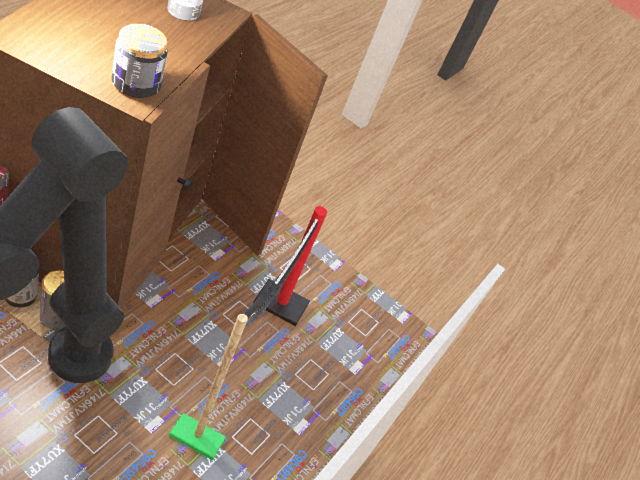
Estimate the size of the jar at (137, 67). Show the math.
True size ≈ 11.9 cm
Edge pixels: (132, 96), (146, 25)
Size in pixels = √((146 − 132)² + (96 − 25)²) = 72 px
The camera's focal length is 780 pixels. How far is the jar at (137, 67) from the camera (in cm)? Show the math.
Depth = focal length × true size ÷ size in pixels = 780 × 11.9 ÷ 72 = 128.9 cm
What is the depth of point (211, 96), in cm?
166.0
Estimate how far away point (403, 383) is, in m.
1.418
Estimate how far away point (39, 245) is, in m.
1.580
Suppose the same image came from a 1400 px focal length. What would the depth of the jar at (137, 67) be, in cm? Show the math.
Depth = focal length × true size ÷ size in pixels = 1400 × 11.9 ÷ 72 = 231.4 cm
